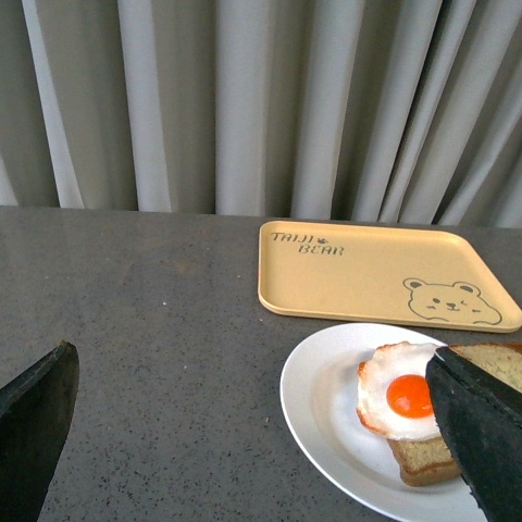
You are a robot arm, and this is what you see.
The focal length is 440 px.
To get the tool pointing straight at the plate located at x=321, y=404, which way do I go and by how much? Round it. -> 9 centimetres right, 23 centimetres down
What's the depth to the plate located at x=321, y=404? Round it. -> 38 centimetres
